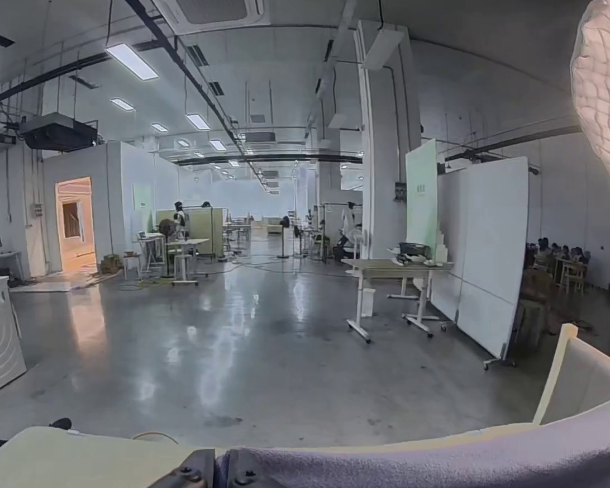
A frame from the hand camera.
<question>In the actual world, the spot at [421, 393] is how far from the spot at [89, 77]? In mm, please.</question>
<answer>~7424 millimetres</answer>
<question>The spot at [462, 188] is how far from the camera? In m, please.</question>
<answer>~3.518 metres</answer>
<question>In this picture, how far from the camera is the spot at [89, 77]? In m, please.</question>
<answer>~4.990 metres</answer>
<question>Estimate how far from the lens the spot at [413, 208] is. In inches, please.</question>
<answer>~173.5 inches</answer>
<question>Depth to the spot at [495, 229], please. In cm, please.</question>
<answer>~283.0 centimetres</answer>
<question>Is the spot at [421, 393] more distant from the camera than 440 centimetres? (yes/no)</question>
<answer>No</answer>
